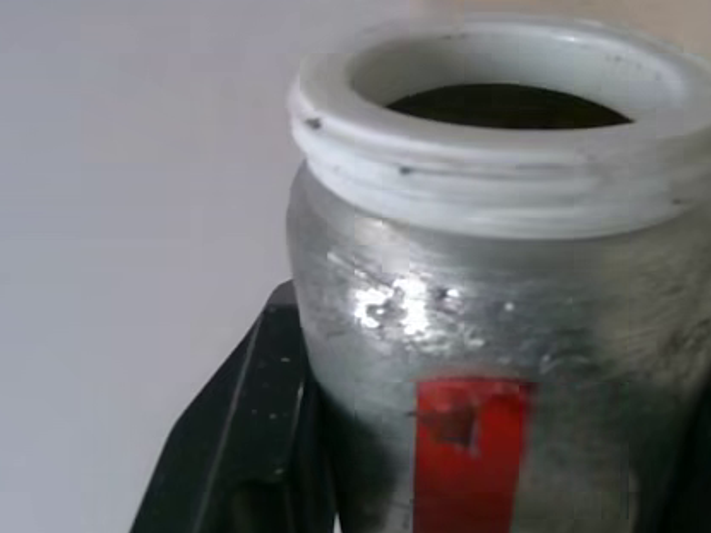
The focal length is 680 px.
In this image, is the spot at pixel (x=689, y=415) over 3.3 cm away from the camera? yes
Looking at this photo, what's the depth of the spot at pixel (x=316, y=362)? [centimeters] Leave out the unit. 6.7
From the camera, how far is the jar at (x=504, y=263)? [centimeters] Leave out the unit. 5.4
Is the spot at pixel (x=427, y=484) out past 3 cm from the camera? yes
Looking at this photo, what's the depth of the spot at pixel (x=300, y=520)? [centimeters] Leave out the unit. 6.2
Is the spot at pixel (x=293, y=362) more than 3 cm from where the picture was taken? yes
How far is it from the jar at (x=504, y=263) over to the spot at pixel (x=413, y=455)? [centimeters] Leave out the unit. 2.0
